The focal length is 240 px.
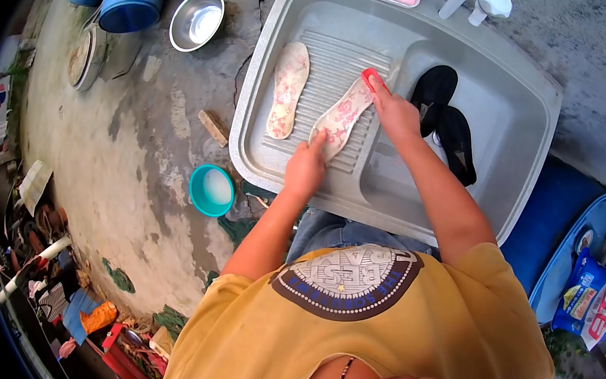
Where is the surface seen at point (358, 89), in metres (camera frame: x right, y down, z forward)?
(0.120, -0.226, 0.484)

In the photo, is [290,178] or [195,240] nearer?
[290,178]

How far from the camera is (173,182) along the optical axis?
1537mm

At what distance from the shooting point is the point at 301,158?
18.19 inches

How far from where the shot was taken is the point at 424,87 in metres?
0.55

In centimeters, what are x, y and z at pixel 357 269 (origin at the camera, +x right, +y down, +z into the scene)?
(6.4, 9.9, 27.0)

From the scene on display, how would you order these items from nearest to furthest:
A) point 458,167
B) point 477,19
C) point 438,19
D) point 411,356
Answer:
point 411,356, point 477,19, point 438,19, point 458,167

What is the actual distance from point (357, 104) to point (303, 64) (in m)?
0.16

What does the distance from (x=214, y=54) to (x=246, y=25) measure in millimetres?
292

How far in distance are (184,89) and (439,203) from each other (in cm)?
161.3

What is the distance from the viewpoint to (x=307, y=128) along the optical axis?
0.52 m

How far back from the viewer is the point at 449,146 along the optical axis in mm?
597

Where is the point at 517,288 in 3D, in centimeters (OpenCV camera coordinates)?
(24.7, 12.2, 16.9)

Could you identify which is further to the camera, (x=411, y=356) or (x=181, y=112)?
(x=181, y=112)

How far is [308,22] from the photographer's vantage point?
1.499 ft

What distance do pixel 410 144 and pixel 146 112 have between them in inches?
69.77

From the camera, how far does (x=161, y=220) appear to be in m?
1.64

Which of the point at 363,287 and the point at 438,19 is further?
the point at 438,19

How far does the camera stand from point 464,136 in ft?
1.87

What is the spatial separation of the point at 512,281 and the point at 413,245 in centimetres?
31.7

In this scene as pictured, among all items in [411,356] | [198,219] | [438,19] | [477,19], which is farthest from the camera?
[198,219]

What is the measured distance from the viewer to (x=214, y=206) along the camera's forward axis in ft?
4.83

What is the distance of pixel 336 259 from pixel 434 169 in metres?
0.25
